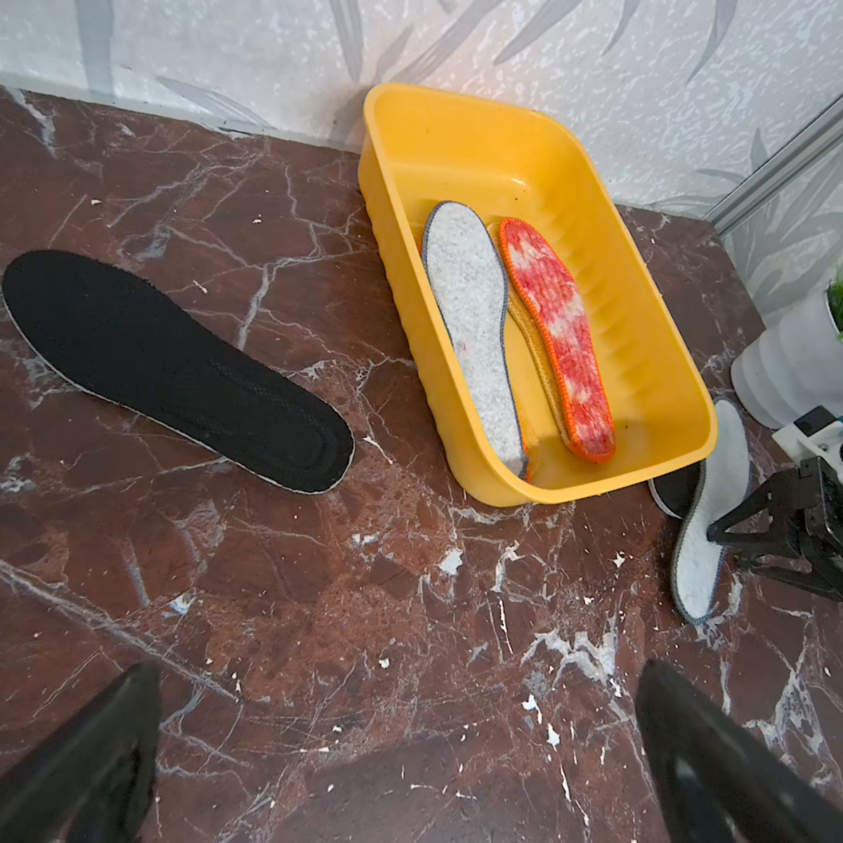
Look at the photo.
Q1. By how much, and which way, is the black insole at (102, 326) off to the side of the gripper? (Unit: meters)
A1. 0.187 to the left

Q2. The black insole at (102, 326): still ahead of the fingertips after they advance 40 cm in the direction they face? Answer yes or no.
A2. No

